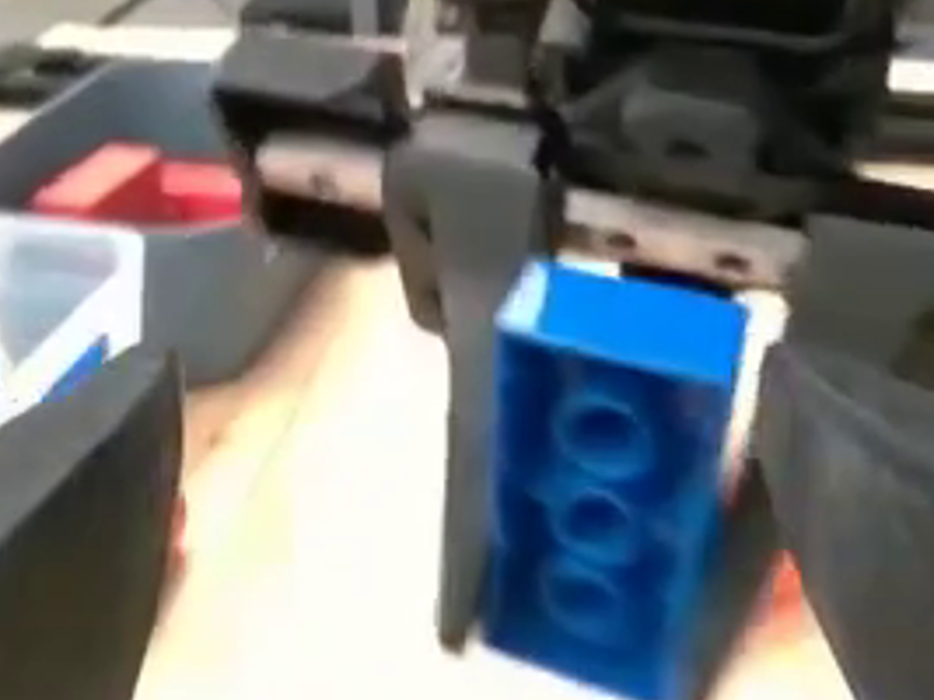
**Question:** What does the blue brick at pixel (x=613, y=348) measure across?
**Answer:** 0.03 meters

